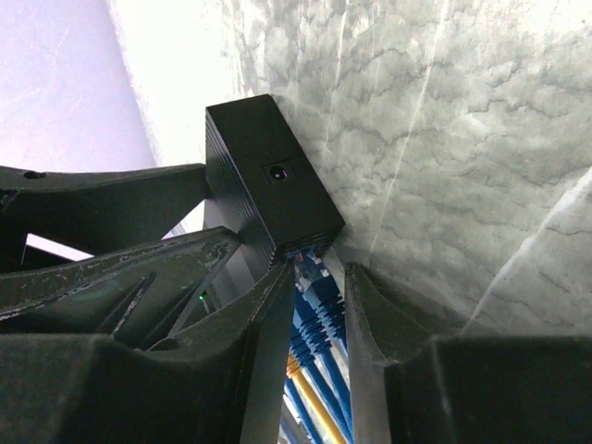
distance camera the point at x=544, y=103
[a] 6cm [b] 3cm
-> a
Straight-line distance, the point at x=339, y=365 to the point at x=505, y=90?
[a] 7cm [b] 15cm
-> b
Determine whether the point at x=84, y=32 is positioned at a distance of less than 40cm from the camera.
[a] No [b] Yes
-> a
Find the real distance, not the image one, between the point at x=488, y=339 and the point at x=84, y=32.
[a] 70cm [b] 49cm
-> a
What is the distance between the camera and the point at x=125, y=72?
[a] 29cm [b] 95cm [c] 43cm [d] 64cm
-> d
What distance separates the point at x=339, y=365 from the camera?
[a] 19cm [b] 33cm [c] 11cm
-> a
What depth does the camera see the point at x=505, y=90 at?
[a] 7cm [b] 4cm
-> a
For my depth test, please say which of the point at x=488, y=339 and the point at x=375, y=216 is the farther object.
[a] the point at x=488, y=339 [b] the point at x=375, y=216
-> b
